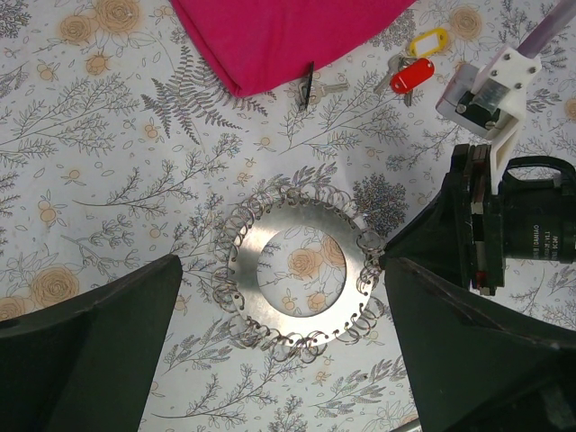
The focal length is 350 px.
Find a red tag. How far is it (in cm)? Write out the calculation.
Position in the image: (409, 78)
Endpoints: (392, 89), (431, 63)
Size in pixels = sqrt((431 - 392)**2 + (89 - 63)**2) = 47 px
Actual size ~ 4.8 cm
Depth = focal length * actual size / size in pixels = 350 * 4.8 / 47 = 35.7 cm
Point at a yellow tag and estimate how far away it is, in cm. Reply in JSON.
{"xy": [433, 40], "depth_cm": 36.9}
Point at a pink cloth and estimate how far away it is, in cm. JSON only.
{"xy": [258, 44], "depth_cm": 32.7}
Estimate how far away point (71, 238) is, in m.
0.308
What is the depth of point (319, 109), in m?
0.352
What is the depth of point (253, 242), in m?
0.329
